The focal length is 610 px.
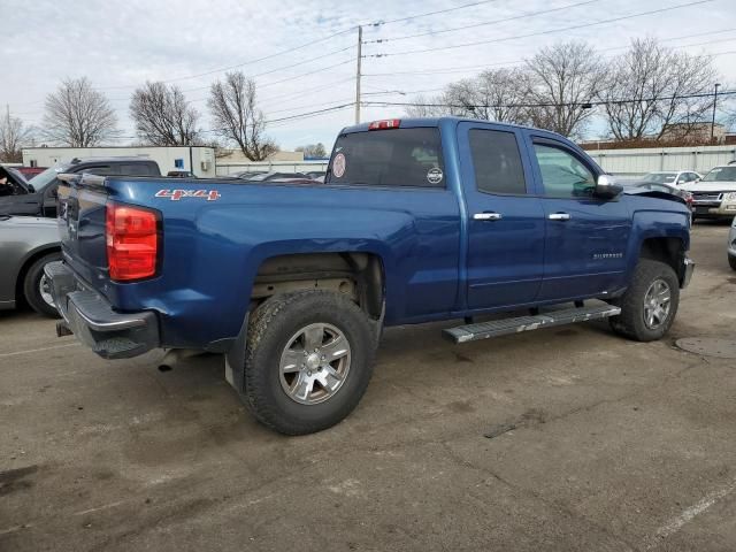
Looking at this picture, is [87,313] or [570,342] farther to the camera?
[570,342]

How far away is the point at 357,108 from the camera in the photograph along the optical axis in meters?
39.1

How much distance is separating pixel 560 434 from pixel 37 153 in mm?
44622

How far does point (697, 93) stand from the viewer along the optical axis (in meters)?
50.9

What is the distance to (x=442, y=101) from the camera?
6181 centimetres

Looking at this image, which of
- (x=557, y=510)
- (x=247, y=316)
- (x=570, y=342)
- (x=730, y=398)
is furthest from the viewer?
(x=570, y=342)

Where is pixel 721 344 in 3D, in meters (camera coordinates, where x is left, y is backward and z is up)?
(-3.44, -5.96, -0.67)

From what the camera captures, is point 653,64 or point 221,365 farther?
point 653,64

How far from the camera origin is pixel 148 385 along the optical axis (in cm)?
465

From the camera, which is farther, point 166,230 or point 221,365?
point 221,365

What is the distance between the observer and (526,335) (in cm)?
628

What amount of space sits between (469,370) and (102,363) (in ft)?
10.1

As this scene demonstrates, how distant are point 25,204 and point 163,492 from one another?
7.56m

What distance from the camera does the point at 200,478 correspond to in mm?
3279

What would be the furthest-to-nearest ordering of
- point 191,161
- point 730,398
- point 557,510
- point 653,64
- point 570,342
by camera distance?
point 653,64 → point 191,161 → point 570,342 → point 730,398 → point 557,510

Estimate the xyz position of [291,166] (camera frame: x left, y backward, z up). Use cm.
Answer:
(578, -4634, 830)

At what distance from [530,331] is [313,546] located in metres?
4.22

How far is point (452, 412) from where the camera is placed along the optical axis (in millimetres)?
4219

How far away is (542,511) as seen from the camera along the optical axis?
9.82ft

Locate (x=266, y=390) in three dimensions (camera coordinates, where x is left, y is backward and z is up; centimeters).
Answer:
(59, -354, -66)

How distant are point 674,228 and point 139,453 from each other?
5.18 m

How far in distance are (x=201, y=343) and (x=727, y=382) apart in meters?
4.06

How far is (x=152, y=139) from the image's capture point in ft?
254
